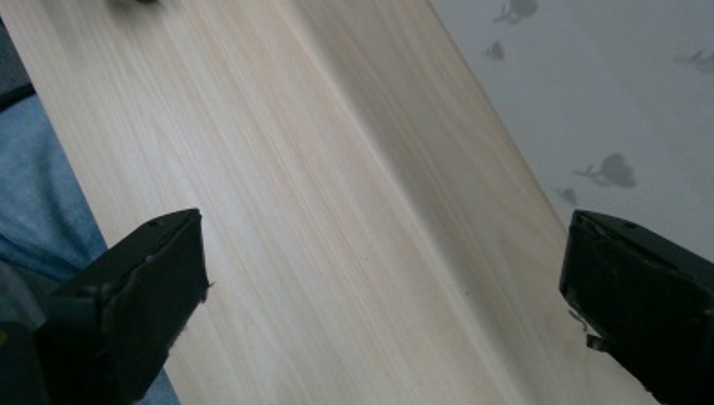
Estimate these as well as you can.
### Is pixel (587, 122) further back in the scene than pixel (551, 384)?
no

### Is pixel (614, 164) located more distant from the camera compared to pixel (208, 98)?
no

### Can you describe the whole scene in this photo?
Two dark, worn gripper jaws are held apart over a pale wood-grain surface. Pale material with a grey plant-like pattern is at the upper right, and blue denim-like fabric shows at the left. A small part of a dark object is visible at the top edge.

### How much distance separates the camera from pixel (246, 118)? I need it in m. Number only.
0.280

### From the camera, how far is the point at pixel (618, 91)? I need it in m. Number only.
0.169

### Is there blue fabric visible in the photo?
Yes, blue denim-like fabric is visible at the left side.

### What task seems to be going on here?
Unclear; an open, empty gripper is over a wooden surface.

